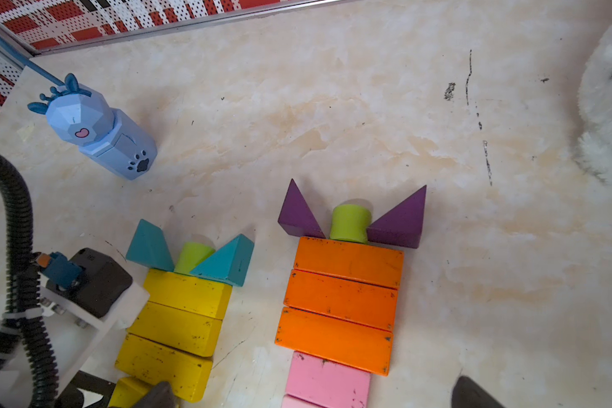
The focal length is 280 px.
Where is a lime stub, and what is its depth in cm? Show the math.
Pixel: (191, 257)
Opposite edges: (188, 274), (201, 243)
Apparent span = √((201 − 188)² + (274 − 243)²) = 34 px
Actual span ≈ 3.1 cm
Depth = focal length × actual span ÷ apparent span = 280 × 3.1 ÷ 34 = 25.5 cm
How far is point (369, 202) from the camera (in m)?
0.262
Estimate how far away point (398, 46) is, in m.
0.317
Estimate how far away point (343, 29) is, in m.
0.350
